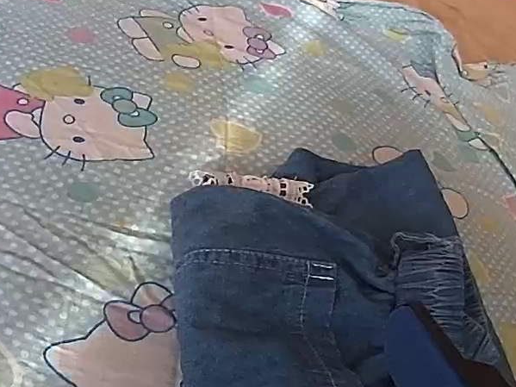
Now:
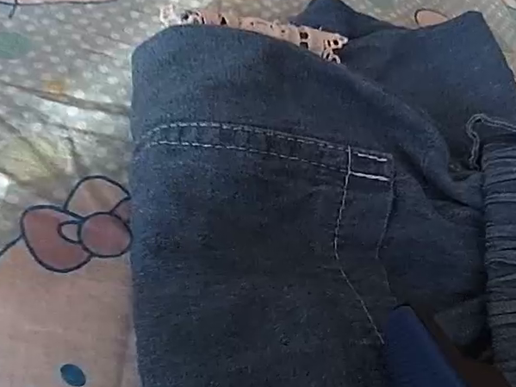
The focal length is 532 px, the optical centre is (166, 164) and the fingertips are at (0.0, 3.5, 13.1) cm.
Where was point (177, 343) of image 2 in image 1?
[207, 375]
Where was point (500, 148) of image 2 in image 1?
[411, 254]
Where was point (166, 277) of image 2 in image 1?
[199, 339]
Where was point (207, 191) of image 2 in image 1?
[222, 290]
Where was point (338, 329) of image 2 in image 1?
[299, 365]
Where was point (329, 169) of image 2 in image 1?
[295, 274]
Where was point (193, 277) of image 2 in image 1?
[214, 338]
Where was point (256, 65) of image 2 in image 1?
[250, 212]
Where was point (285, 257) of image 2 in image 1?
[269, 327]
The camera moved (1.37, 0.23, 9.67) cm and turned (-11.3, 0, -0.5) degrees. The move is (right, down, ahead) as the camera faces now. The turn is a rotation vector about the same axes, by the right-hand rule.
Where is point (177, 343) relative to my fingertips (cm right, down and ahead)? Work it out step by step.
In image 1: (207, 375)
Lens distortion: too large to triangulate
Estimated depth ≈ 11.7 cm
Right of the camera ≈ 0.3 cm
Down from the camera ≈ 4.1 cm
From the fingertips = (right, down, depth) - fingertips = (0.3, 4.1, 11.7) - (0.0, 3.5, 13.1) = (0.3, 0.6, -1.4) cm
Is that point where the fingertips would close? yes
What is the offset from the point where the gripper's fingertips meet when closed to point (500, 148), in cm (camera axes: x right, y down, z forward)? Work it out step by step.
In image 1: (411, 254)
Lens distortion: too large to triangulate
Estimated depth ≈ 13.7 cm
Right of the camera ≈ 10.0 cm
Down from the camera ≈ -0.5 cm
From the fingertips = (right, down, depth) - fingertips = (10.0, -0.5, 13.7) - (0.0, 3.5, 13.1) = (10.0, -4.0, 0.6) cm
Is that point where the fingertips would close? no
